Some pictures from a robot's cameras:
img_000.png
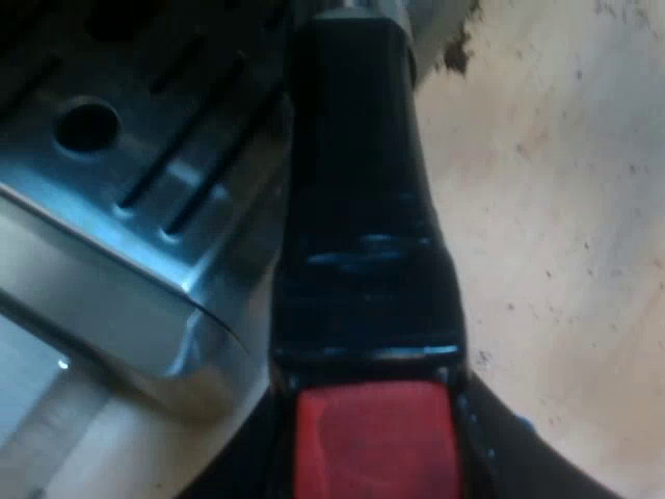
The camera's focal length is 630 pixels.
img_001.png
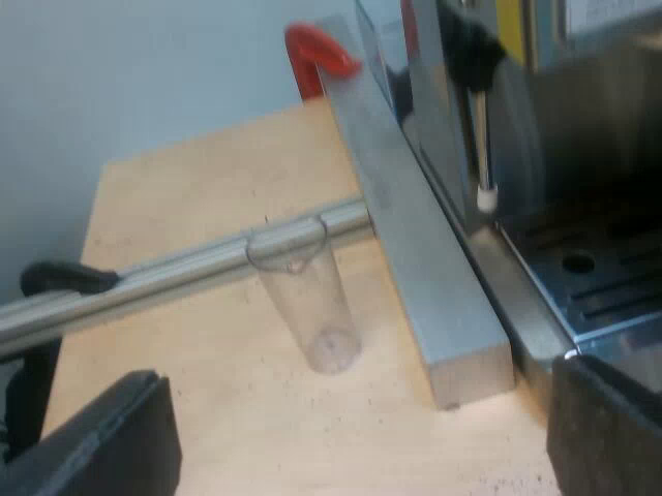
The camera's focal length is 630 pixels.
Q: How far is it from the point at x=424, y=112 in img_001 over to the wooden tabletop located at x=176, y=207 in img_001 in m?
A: 0.289
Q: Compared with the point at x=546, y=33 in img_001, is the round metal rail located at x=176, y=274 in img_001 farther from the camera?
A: Yes.
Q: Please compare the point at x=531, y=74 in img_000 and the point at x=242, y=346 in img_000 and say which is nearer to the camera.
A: point at x=242, y=346 in img_000
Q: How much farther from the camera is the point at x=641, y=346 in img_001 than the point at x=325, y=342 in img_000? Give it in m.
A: 0.255
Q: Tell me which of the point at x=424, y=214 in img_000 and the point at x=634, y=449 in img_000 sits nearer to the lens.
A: point at x=424, y=214 in img_000
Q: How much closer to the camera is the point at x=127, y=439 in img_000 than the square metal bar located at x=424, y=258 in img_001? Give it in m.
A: 0.216
